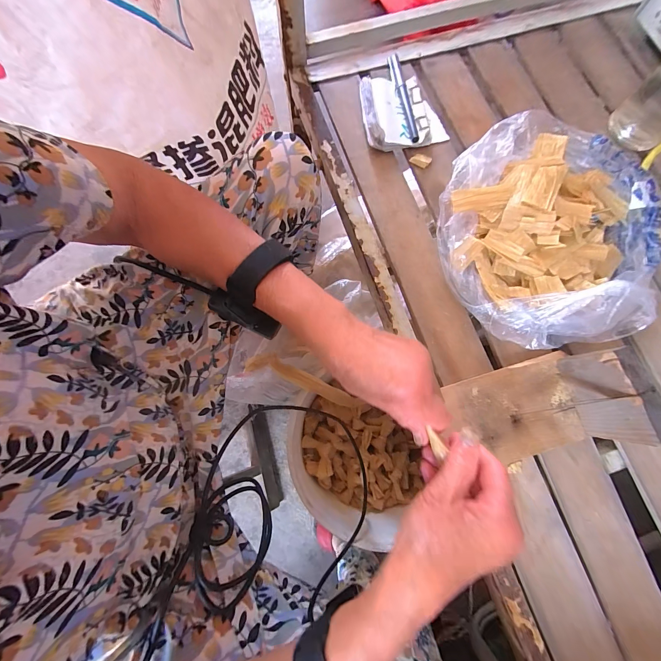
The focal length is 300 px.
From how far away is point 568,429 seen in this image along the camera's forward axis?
295 millimetres

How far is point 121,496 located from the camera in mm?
226

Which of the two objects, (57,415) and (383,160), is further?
(383,160)

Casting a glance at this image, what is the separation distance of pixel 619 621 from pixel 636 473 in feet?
0.46

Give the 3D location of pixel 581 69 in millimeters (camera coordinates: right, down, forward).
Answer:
(354, -366, 440)

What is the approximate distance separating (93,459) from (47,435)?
0.04 m

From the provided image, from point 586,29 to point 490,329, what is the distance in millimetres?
499

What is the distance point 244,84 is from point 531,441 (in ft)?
1.66

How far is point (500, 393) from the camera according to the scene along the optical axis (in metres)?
0.30

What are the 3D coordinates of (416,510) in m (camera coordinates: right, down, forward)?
(0.059, 0.123, 0.204)

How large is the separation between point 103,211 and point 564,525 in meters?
0.48

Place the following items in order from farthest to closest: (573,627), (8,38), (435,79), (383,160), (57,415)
1. (435,79)
2. (383,160)
3. (573,627)
4. (8,38)
5. (57,415)

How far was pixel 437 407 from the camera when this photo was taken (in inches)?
8.78

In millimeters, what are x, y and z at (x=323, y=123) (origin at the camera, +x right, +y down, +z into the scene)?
(-9, -266, 401)

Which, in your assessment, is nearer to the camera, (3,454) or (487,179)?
(3,454)

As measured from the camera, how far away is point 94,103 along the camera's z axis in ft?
0.89

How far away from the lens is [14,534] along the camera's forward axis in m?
0.17

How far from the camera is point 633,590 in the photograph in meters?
0.29

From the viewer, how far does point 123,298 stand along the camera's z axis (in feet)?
0.96

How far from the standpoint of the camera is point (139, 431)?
262mm

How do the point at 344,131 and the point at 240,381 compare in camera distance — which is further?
the point at 240,381

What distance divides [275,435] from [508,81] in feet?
2.35

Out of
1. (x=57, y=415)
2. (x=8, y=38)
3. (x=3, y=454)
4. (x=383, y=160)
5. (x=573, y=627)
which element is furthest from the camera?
(x=383, y=160)
